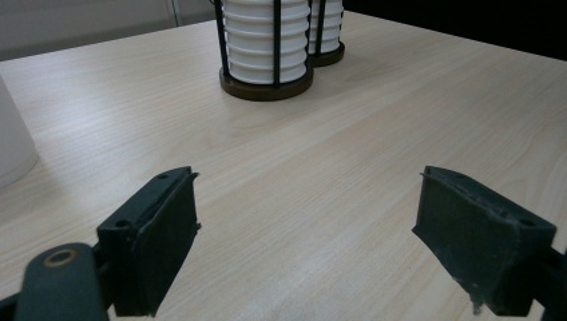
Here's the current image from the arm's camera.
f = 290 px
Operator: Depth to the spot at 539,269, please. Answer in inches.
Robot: 2.5 in
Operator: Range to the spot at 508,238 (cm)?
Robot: 6.3 cm
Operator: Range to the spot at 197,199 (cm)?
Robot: 19.5 cm
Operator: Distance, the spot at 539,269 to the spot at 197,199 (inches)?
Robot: 6.9 in
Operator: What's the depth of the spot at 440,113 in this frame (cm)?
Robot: 28.3 cm
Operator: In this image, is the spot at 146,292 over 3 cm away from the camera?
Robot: yes
